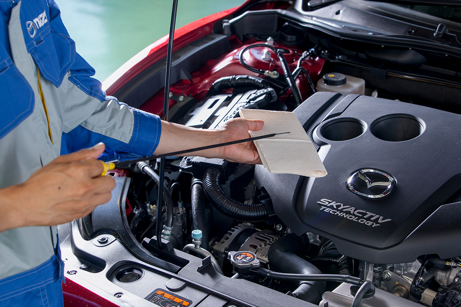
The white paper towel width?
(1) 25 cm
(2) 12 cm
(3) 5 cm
(2)
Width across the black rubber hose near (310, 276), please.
1 cm
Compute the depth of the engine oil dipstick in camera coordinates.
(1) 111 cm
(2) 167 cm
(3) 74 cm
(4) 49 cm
(1)
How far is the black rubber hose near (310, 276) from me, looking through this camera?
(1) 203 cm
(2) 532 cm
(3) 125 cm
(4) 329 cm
(3)
